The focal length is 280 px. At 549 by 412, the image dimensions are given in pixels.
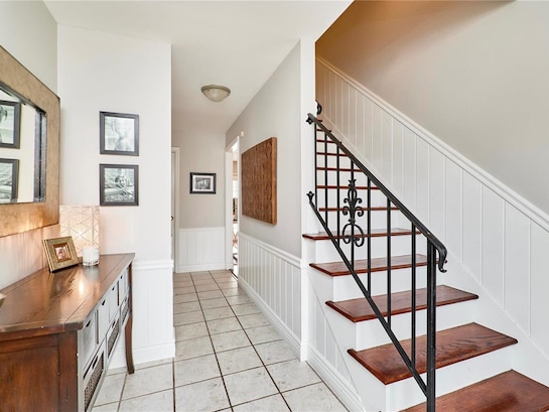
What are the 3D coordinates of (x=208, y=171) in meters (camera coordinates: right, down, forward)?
(-1.18, -0.61, 4.96)

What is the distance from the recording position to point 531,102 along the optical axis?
1.58 meters

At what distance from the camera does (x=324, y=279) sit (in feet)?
6.21

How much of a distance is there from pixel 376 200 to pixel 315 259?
1.09 metres

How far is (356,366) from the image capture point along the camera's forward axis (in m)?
1.54

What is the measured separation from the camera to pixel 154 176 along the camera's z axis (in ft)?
7.00

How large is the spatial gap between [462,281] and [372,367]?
3.43 feet

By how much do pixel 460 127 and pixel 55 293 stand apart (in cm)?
256

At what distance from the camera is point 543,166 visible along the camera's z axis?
154 cm

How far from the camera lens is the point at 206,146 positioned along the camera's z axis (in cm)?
492

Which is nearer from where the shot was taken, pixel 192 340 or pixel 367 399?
pixel 367 399

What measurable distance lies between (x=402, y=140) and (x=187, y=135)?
11.7 feet

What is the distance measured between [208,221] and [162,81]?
3.15 meters

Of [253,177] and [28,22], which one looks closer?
[28,22]

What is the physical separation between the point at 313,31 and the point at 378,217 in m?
1.61

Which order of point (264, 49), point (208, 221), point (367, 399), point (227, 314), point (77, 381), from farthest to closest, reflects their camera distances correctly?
point (208, 221) > point (227, 314) > point (264, 49) > point (367, 399) > point (77, 381)

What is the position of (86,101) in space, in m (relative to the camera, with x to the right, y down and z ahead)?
(-1.32, -0.73, 1.98)

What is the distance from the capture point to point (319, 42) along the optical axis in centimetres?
375

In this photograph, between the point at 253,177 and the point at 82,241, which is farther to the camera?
the point at 253,177

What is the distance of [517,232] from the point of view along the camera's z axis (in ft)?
5.41

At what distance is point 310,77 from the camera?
2174 millimetres

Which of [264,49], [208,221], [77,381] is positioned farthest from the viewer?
[208,221]

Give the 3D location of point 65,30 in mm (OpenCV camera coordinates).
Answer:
(-1439, -1209, 1946)
